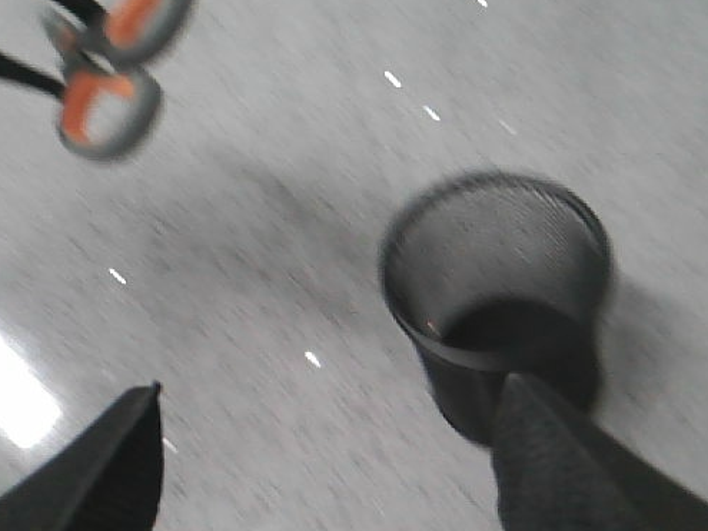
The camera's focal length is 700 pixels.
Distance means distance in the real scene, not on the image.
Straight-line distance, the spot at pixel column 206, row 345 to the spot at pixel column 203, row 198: 12 cm.
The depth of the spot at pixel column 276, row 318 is 40 cm.
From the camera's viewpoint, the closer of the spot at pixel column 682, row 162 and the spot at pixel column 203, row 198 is the spot at pixel column 682, row 162.
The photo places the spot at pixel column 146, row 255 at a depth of 45 cm.
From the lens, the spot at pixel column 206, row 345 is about 40 cm away.
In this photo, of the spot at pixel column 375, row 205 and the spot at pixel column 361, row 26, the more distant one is the spot at pixel column 361, row 26.
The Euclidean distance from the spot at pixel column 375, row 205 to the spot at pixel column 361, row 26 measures 18 cm.
